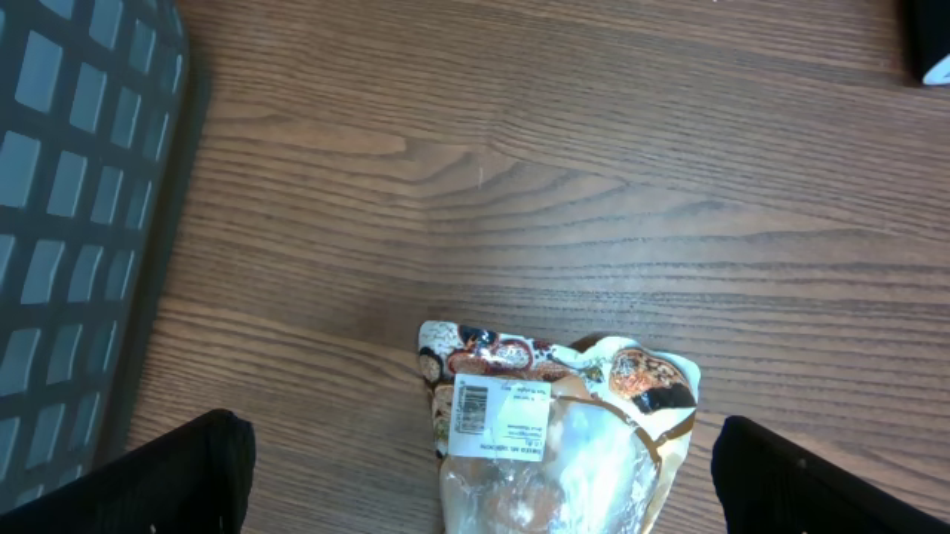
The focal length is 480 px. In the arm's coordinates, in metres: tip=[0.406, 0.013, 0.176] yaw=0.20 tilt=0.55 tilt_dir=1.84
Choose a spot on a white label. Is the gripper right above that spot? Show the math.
White label: pixel (499, 405)
Where the gripper would land: (488, 362)
Offset right in the picture ≈ 0.006 m
Offset up in the picture ≈ -0.021 m
Picture right, in the arm's axes = (cos(yaw), sin(yaw)) = (cos(0.20), sin(0.20)) = (0.980, 0.199)
Picture up, in the arm's axes = (-sin(yaw), cos(yaw)) = (-0.199, 0.980)
Move = offset right × picture right + offset up × picture up = 0.006 × (0.980, 0.199) + (-0.021) × (-0.199, 0.980) = (0.010, -0.019) m
Goal = tip + move = (0.406, 0.013) + (0.010, -0.019) = (0.416, -0.006) m
Length of the move = √(0.010² + (-0.019)²) = 0.021 m
Lined up (within 0.02 m)? 0.021 ≥ 0.02, so no
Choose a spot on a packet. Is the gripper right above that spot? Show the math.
Packet: pixel (561, 422)
Where the gripper would land: (488, 362)
Offset right in the picture ≈ 0.038 m
Offset up in the picture ≈ -0.030 m
Picture right, in the arm's axes = (cos(yaw), sin(yaw)) = (cos(0.20), sin(0.20)) = (0.980, 0.199)
Picture up, in the arm's axes = (-sin(yaw), cos(yaw)) = (-0.199, 0.980)
Move = offset right × picture right + offset up × picture up = 0.038 × (0.980, 0.199) + (-0.030) × (-0.199, 0.980) = (0.043, -0.022) m
Goal = tip + move = (0.406, 0.013) + (0.043, -0.022) = (0.449, -0.009) m
Length of the move = √(0.043² + (-0.022)²) = 0.048 m
Lined up (within 0.02 m)? 0.048 ≥ 0.02, so no
